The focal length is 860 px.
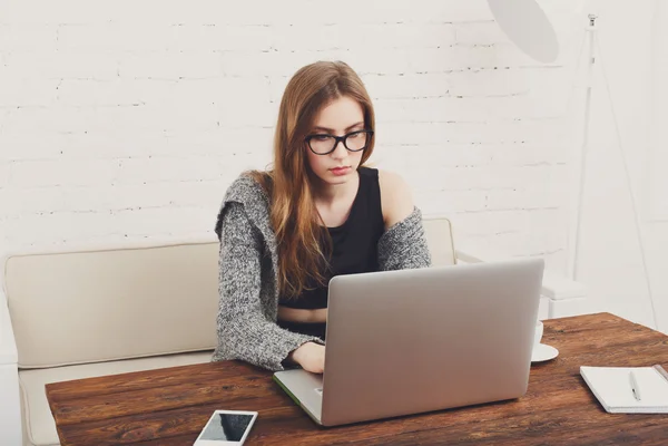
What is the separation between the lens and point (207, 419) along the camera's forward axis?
1.36 m

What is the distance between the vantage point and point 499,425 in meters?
1.34

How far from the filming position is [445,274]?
1.29m

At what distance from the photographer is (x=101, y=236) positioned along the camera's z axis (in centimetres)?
284

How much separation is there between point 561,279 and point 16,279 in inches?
60.5

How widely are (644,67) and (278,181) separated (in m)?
2.15

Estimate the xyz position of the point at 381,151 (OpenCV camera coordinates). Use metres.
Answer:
(0.17, -0.26, 3.14)

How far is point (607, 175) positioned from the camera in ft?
11.6

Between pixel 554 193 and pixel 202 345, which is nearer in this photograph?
pixel 202 345

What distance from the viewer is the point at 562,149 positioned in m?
3.42

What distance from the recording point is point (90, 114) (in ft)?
9.04

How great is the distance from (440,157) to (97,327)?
1453 mm

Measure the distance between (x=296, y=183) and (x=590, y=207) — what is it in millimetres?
1982

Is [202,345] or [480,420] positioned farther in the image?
[202,345]

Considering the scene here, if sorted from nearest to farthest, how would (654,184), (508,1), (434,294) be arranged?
(434,294), (508,1), (654,184)

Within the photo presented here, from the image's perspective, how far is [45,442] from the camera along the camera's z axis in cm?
207

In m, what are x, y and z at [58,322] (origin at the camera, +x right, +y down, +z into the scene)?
(-0.76, 0.28, 2.38)

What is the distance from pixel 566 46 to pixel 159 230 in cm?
173

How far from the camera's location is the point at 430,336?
4.31ft

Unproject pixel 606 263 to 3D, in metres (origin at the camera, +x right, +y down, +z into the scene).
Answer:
(1.15, 0.17, 3.61)

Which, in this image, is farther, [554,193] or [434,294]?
[554,193]

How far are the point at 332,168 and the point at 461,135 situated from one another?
5.02 ft

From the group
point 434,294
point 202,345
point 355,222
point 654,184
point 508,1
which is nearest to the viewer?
point 434,294
